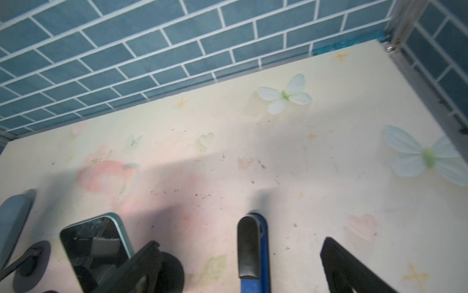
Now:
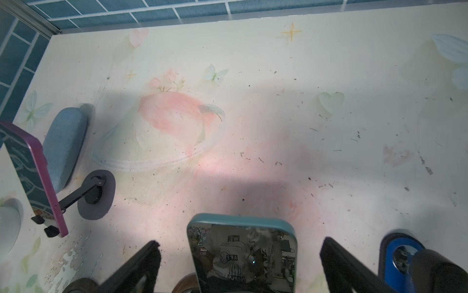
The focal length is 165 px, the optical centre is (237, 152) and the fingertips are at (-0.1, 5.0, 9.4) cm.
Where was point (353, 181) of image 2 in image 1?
[222, 188]
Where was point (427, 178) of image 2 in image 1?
[263, 171]
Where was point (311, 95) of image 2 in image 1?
[195, 138]
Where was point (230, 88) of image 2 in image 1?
[144, 148]
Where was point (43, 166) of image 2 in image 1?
out of view
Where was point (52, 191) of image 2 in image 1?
out of view
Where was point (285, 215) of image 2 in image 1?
[181, 227]
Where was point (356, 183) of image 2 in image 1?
[224, 188]
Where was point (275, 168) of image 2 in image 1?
[174, 194]
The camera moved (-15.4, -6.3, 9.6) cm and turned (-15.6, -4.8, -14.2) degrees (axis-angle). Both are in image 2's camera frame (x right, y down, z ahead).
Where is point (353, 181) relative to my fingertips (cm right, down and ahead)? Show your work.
In image 1: (222, 188)
Lens distortion: small
Corrected for the turn = (222, 188) rotated by (15.6, 4.8, 14.2) degrees = (233, 140)
Disparity in x = 233 - 353 = -120 px
Pixels from centre = 233 - 237 = -4 px
Depth = (focal length × move right - pixels from centre × move ahead) / disparity = (165 × (-15.4) - (-4) × 9.6) / (-120) = (-2541 - (-38.4)) / (-120) = -2502.6 / (-120) = 20.9 cm
Right of the camera ≈ 14.6 cm
Down from the camera ≈ 3.4 cm
Offset = (right, down, depth) - fingertips = (14.6, 3.4, 20.9) - (-0.1, 5.0, 9.4) = (14.7, -1.6, 11.5) cm
Would the fingertips close on that exact spot? no
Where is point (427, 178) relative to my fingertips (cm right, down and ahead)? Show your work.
In image 1: (263, 171)
Lens distortion: small
Corrected for the turn = (263, 171) rotated by (15.6, 4.8, 14.2) degrees = (277, 134)
Disparity in x = 277 - 427 = -150 px
Pixels from centre = 277 - 237 = 40 px
Depth = (focal length × move right - pixels from centre × move ahead) / disparity = (165 × (-15.4) - 40 × 9.6) / (-150) = (-2541 - 384) / (-150) = -2925 / (-150) = 19.5 cm
Right of the camera ≈ 22.5 cm
Down from the camera ≈ 2.7 cm
Offset = (right, down, depth) - fingertips = (22.5, 2.7, 19.5) - (-0.1, 5.0, 9.4) = (22.6, -2.3, 10.1) cm
Would the fingertips close on that exact spot? no
